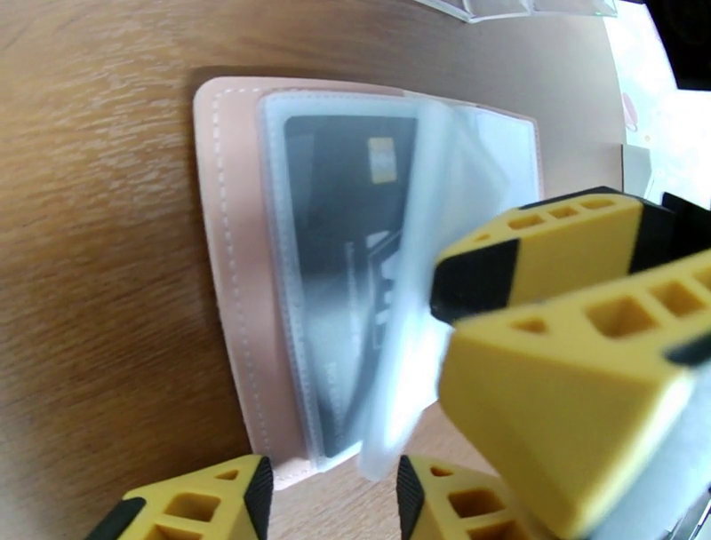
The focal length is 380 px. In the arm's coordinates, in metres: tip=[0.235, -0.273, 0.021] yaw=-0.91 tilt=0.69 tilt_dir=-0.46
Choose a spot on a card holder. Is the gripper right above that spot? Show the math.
Card holder: at (227, 266)
Spot straight below the gripper: (326, 445)
Gap right in the image ≈ -0.024 m
Gap up in the image ≈ 0.053 m
Image right, in the arm's axes = (cos(yaw), sin(yaw)) = (cos(-0.91), sin(-0.91)) = (0.614, -0.790)
Image up, in the arm's axes = (-sin(yaw), cos(yaw)) = (0.790, 0.614)
Move = gap right × image right + gap up × image up = -0.024 × (0.614, -0.790) + 0.053 × (0.790, 0.614) = (0.027, 0.052) m
New position = tip + move = (0.235, -0.273) + (0.027, 0.052) = (0.262, -0.221) m
Length of the move = √(0.027² + 0.052²) = 0.059 m
Lined up (within 0.02 m)? 0.059 ≥ 0.02, so no
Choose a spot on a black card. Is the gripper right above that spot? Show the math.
Black card: at (347, 266)
Spot straight below the gripper: (326, 445)
Gap right in the image ≈ 0.006 m
Gap up in the image ≈ 0.051 m
Image right, in the arm's axes = (cos(yaw), sin(yaw)) = (cos(-0.91), sin(-0.91)) = (0.614, -0.790)
Image up, in the arm's axes = (-sin(yaw), cos(yaw)) = (0.790, 0.614)
Move = gap right × image right + gap up × image up = 0.006 × (0.614, -0.790) + 0.051 × (0.790, 0.614) = (0.044, 0.027) m
New position = tip + move = (0.235, -0.273) + (0.044, 0.027) = (0.279, -0.246) m
Length of the move = √(0.044² + 0.027²) = 0.052 m
Lined up (within 0.02 m)? 0.052 ≥ 0.02, so no
